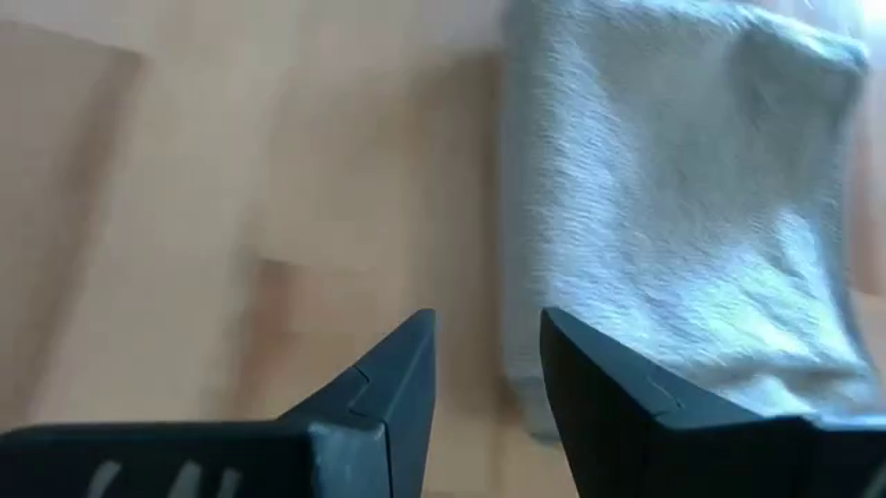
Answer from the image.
The along-axis distance from the fingertips to the towel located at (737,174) works out to 90mm.
To grasp the towel, the jaws have to slide right.
